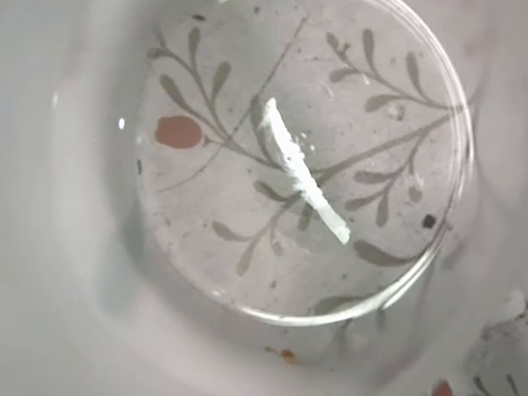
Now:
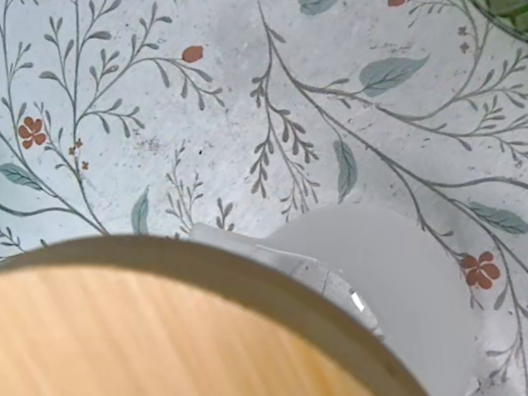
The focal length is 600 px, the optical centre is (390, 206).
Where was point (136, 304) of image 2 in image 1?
moved
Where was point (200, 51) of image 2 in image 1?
out of view
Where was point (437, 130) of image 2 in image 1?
out of view
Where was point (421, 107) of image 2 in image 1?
out of view
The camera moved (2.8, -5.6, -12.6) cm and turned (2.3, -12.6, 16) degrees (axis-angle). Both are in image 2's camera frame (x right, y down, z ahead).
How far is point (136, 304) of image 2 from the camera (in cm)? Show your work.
Same point in image 1: it moved, so can't triangulate
Depth ≈ 7.1 cm
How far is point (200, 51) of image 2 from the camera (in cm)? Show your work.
Same point in image 1: out of view, so can't triangulate
Depth ≈ 28.4 cm
